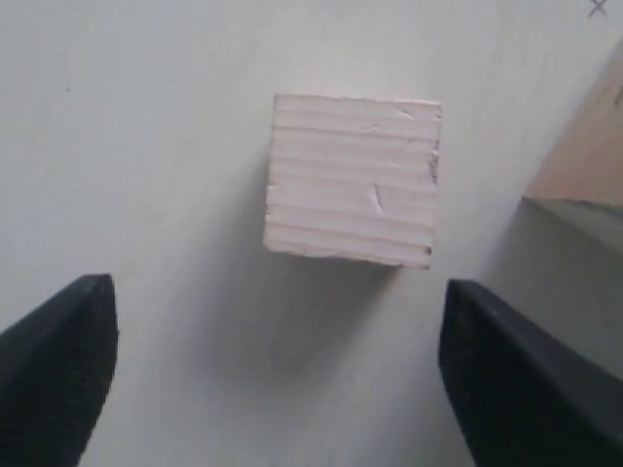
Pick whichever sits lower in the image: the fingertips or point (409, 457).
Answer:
Point (409, 457).
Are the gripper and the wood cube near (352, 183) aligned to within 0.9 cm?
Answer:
no
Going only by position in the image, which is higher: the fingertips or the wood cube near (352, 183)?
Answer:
The wood cube near (352, 183).
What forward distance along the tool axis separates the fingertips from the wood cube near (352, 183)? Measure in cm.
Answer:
Roughly 5.2 cm.
